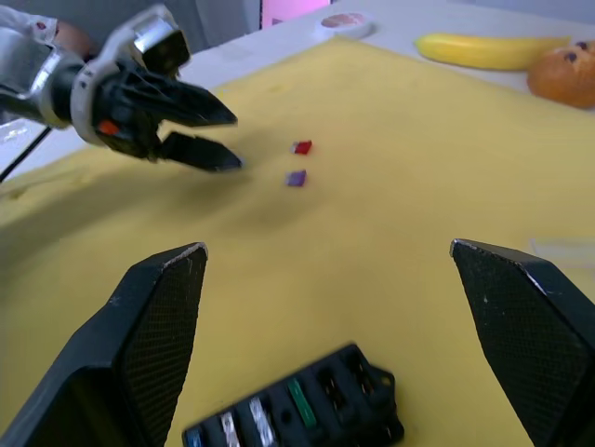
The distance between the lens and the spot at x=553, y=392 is 6.4 centimetres.
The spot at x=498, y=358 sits 8.2 centimetres from the camera.
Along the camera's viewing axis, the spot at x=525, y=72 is 47.9 centimetres out.
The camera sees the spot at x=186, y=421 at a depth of 18.9 centimetres.
